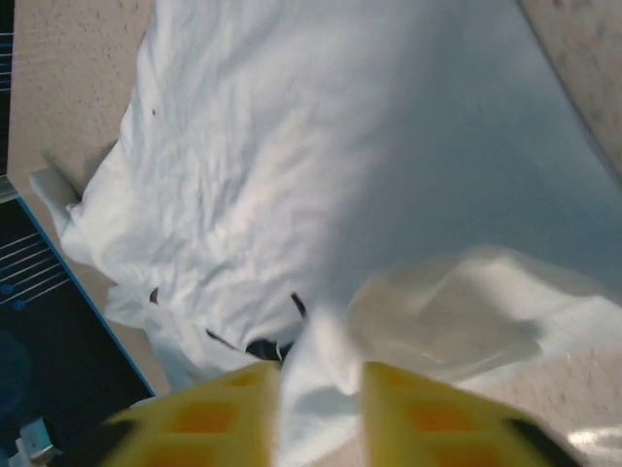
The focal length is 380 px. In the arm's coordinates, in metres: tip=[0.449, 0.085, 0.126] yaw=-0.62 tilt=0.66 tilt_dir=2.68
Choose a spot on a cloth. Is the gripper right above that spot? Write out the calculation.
Cloth: at (307, 148)
Spot straight below the gripper: (472, 205)
Offset right in the picture ~ -0.093 m
Offset up in the picture ~ 0.008 m
Picture right, in the arm's axes = (cos(yaw), sin(yaw)) = (cos(-0.62), sin(-0.62)) = (0.814, -0.581)
Picture up, in the arm's axes = (-sin(yaw), cos(yaw)) = (0.581, 0.814)
Move = offset right * picture right + offset up * picture up = -0.093 * (0.814, -0.581) + 0.008 * (0.581, 0.814) = (-0.071, 0.061) m
Target = tip + move = (0.449, 0.085) + (-0.071, 0.061) = (0.378, 0.146) m
Length of the move = sqrt((-0.071)**2 + 0.061**2) = 0.094 m
Lined up (within 0.02 m)? 0.094 >= 0.02, so no
